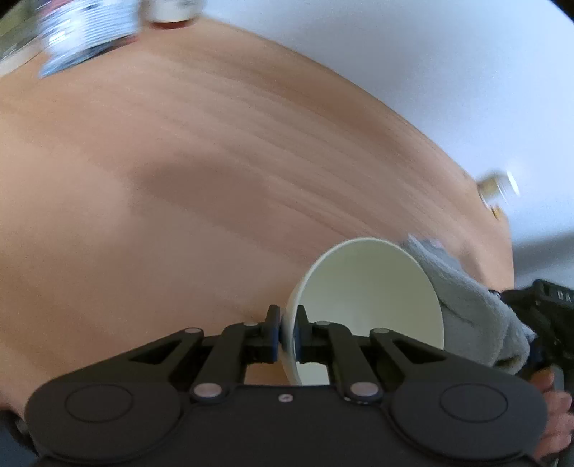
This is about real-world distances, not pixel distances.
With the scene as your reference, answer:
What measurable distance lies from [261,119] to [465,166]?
0.342 metres

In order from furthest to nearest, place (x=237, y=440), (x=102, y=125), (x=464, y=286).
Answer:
(x=464, y=286)
(x=102, y=125)
(x=237, y=440)

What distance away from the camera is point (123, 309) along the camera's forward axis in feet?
0.451

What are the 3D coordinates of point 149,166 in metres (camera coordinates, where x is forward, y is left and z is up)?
(0.171, 0.099, 0.056)

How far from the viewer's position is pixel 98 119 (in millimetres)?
163

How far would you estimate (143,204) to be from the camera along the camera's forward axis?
16.2cm

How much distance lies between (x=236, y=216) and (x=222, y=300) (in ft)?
0.192

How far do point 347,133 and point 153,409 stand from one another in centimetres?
27.6

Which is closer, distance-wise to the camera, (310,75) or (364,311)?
(364,311)

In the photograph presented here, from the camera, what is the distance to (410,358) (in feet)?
0.253

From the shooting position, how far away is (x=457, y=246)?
278 millimetres

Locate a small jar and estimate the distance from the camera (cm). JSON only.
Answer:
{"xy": [498, 187], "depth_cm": 35.6}

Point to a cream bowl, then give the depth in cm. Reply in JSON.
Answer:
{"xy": [369, 298], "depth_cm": 17.2}

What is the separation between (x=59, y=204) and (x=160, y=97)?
123 mm

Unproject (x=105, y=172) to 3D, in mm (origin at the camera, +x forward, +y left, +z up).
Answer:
(156, 129, 51)

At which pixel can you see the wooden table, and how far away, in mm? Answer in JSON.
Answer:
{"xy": [179, 179], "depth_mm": 177}

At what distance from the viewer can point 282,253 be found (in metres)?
0.190

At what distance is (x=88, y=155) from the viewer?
15.4 centimetres

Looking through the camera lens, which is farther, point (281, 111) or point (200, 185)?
point (281, 111)

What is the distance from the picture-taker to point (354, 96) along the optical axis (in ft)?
0.944
